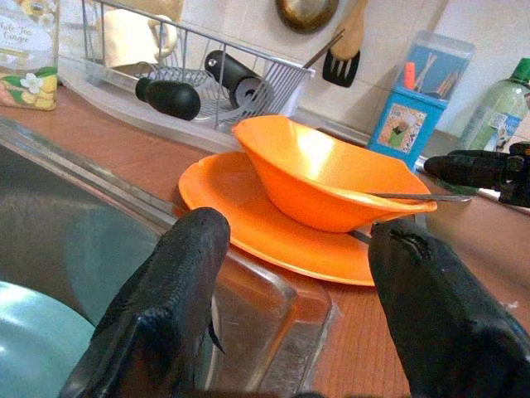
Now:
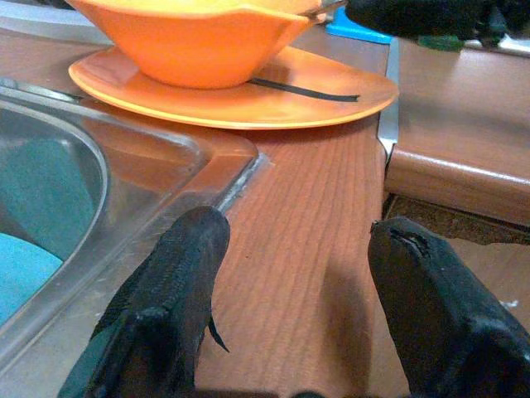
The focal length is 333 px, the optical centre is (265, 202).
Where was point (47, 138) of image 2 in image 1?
[150, 245]
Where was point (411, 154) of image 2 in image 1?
hidden
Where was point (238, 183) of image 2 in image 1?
[323, 337]
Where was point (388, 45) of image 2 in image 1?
hidden
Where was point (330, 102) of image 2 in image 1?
hidden
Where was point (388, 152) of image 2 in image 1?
hidden
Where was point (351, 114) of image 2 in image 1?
hidden
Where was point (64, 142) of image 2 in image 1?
hidden
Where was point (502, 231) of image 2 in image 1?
out of view
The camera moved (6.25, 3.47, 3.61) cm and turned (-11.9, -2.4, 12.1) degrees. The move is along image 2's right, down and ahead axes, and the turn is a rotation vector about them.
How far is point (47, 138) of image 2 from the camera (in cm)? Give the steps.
Match in image 1: (150, 245)
Lens distortion: small
With the camera's turn undone = (150, 245) rotated by (11.9, 2.4, -12.1) degrees = (171, 197)
Parallax in x = 171 - 47 = 124 px
Pixels from centre = 171 - 265 = -94 px
Depth = (focal length * move right - pixels from centre * move ahead) / parallax = (333 * 6.25 - (-94) * 3.61) / 124 = (2081.25 - (-339.34)) / 124 = 2420.59 / 124 = 19.5 cm
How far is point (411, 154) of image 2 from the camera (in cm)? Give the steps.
Match in image 1: hidden, so can't triangulate
Depth by eye ≈ 21.9 cm
